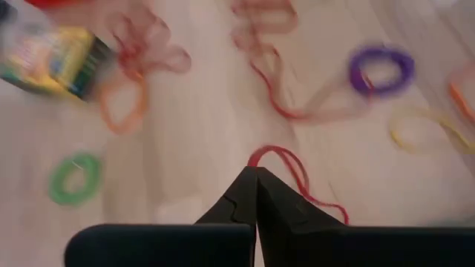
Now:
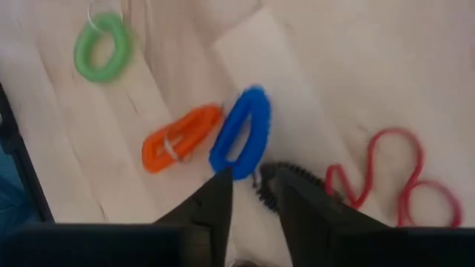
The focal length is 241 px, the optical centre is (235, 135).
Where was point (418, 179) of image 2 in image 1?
out of view
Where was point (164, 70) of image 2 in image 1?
[114, 214]
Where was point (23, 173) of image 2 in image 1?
out of view
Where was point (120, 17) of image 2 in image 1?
[99, 159]
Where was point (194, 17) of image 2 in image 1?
[150, 182]
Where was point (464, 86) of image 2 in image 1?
out of view
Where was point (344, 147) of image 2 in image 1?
out of view
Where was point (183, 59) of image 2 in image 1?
[131, 211]
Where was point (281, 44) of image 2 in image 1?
hidden
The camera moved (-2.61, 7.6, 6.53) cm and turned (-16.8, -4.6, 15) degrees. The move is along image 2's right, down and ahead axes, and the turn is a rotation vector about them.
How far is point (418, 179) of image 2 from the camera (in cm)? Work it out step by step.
Match in image 1: out of view, so can't triangulate
Depth ~ 12.8 cm
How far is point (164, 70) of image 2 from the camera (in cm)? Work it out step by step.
Match in image 1: (114, 214)
Lens distortion: small
Without the rotation = (114, 214) rotated by (16.8, 4.6, -15) degrees = (157, 163)
Parallax in y = 163 - 70 = 93 px
Pixels from centre = 163 - 135 = 28 px
Depth = (focal length * move down - pixels from centre * move ahead) / parallax = (241 * 7.6 - 28 * 6.53) / 93 = (1831.6 - 182.84) / 93 = 1648.76 / 93 = 17.7 cm
